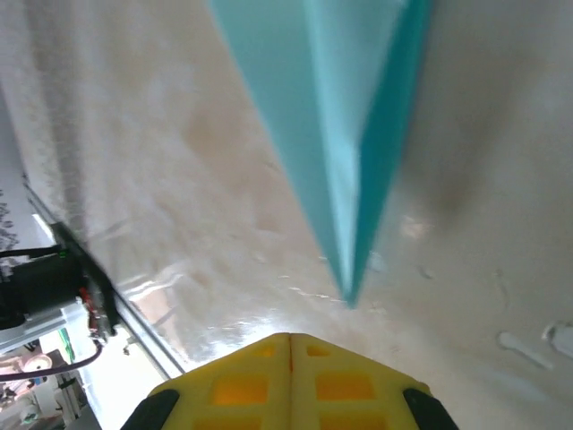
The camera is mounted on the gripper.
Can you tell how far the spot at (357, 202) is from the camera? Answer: Around 8.9 cm.
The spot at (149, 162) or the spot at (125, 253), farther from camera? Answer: It's the spot at (125, 253).
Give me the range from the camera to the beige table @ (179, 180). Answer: The beige table @ (179, 180) sits about 17.5 cm away.
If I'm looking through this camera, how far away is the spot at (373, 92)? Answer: About 8.5 cm.
